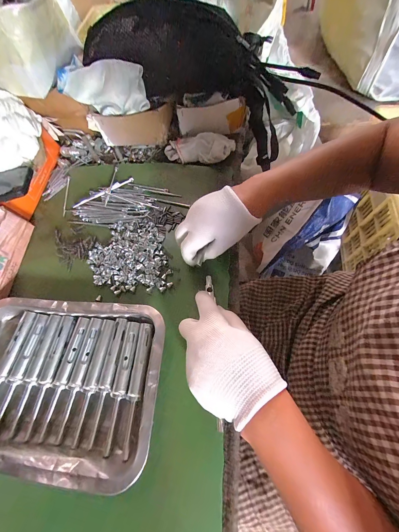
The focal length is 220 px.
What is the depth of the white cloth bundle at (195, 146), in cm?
40.2
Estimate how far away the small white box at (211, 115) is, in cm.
40.5
